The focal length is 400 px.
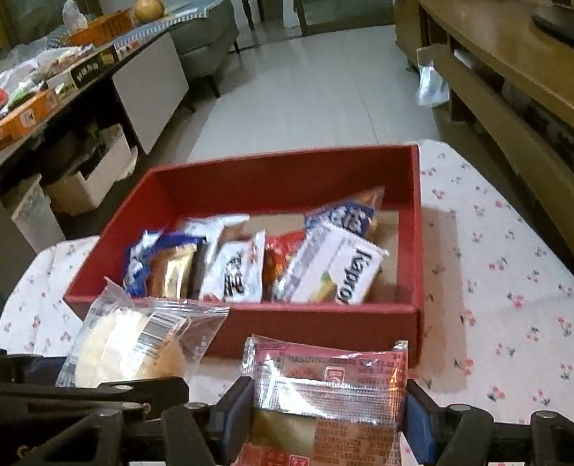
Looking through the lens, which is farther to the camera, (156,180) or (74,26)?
(74,26)

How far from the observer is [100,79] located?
885 mm

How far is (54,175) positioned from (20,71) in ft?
1.844

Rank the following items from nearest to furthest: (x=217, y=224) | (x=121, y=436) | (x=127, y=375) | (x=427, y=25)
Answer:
(x=121, y=436)
(x=127, y=375)
(x=217, y=224)
(x=427, y=25)

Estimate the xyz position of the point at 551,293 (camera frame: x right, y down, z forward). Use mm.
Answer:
(214, 42, 271)

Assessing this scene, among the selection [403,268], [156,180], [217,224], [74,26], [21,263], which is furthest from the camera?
[74,26]

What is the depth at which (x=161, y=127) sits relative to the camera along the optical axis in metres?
1.256

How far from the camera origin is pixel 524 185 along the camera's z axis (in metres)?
0.593

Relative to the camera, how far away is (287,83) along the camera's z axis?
1635 mm

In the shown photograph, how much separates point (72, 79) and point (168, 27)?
76.6cm

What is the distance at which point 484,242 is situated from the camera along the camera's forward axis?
331mm

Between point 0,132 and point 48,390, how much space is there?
0.750 metres

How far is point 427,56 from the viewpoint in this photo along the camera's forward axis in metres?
0.933

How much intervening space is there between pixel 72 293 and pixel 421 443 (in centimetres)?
31.1

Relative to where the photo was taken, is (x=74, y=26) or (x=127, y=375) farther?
(x=74, y=26)

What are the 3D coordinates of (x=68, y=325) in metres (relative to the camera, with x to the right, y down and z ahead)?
(-0.238, 0.090, 0.377)

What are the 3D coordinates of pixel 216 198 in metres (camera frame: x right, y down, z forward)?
(-0.077, -0.039, 0.434)

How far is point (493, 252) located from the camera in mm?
320

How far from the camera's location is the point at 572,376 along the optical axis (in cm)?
21.4

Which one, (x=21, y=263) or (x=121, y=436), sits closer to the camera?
(x=121, y=436)

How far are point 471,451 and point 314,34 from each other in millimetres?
2663

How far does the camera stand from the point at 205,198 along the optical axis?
1.431 feet

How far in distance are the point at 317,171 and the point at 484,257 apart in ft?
0.573
